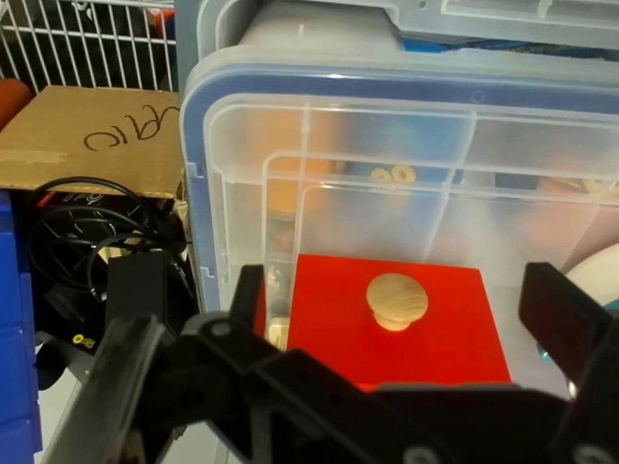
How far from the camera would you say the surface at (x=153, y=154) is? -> 0.516 metres
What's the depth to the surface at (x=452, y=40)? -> 0.278 metres
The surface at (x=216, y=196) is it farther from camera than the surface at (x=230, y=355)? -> Yep
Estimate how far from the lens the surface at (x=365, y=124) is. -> 0.245 metres
